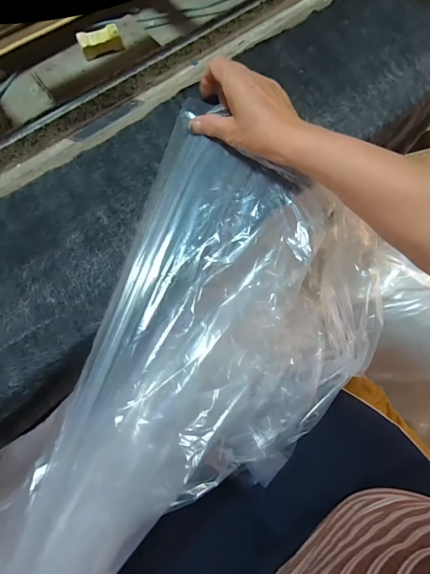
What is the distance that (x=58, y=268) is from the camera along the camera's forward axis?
33.2cm

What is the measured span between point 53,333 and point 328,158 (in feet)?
1.014

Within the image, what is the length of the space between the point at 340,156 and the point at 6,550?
2.112ft

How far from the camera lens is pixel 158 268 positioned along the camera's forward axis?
1.066ft

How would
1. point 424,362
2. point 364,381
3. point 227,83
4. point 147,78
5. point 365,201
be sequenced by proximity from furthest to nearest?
point 424,362 > point 364,381 > point 147,78 > point 227,83 > point 365,201

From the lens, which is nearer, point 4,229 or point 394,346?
point 4,229

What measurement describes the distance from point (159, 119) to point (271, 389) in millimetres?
353

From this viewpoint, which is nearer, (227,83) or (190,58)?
(227,83)

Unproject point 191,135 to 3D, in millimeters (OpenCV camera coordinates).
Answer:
(-28, -179, 376)

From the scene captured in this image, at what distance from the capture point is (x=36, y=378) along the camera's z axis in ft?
1.007

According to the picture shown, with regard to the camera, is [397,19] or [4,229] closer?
[4,229]

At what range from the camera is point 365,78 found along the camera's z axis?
39.9cm

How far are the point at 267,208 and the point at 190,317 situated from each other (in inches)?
5.64

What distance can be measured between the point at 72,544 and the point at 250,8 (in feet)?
2.764

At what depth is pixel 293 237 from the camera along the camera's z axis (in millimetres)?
338

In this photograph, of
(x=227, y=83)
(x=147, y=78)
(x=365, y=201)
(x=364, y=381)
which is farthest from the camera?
(x=364, y=381)

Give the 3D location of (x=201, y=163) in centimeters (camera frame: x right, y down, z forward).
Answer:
(-1.5, -14.1, 36.3)

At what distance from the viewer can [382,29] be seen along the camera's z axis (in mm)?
407

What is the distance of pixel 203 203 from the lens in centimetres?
34.7

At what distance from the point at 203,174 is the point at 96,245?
141 millimetres

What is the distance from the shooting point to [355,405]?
0.454 metres

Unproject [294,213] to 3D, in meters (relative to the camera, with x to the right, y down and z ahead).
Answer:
(0.086, -0.079, 0.343)

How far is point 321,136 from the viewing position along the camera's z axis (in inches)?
11.89
